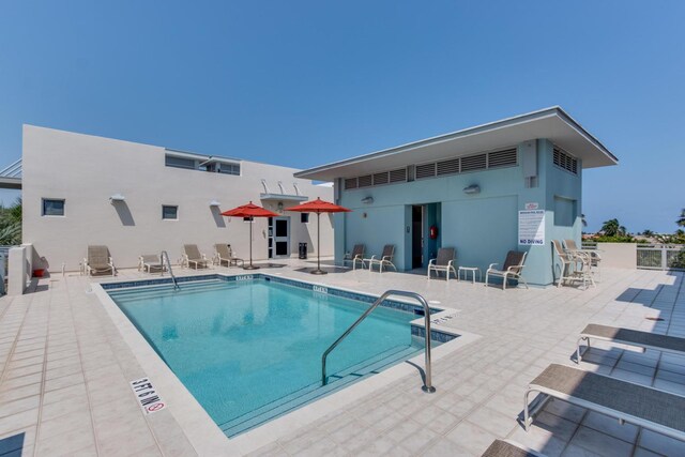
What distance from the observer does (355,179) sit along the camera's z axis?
12.3m

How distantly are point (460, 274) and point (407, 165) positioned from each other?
3.88 metres

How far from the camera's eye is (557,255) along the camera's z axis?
7.93 metres

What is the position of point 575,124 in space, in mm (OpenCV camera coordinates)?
(4912, -2191, 6562)

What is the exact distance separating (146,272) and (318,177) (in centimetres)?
712

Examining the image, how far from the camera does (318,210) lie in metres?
10.1

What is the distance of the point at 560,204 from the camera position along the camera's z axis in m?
8.62

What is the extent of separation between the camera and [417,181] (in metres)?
10.1

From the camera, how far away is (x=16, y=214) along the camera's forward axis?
1250 centimetres

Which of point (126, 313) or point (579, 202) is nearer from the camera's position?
point (126, 313)

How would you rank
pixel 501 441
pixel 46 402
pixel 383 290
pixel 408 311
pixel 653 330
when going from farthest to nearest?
pixel 383 290, pixel 408 311, pixel 653 330, pixel 46 402, pixel 501 441

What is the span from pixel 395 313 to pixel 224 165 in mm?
12080

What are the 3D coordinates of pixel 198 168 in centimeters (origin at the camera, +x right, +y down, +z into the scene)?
(-688, -287, 1488)

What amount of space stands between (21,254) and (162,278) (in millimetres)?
3034

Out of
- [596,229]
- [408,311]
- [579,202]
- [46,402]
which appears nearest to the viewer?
[46,402]

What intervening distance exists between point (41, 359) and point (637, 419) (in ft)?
17.7

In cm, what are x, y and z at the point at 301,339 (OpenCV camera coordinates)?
(-68, 182, 510)

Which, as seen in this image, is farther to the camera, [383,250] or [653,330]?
[383,250]

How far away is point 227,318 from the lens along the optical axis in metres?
6.31

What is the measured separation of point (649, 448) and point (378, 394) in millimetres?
1770

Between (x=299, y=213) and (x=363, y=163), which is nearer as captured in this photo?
(x=363, y=163)

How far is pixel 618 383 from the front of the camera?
2.23 metres

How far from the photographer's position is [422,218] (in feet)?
37.1
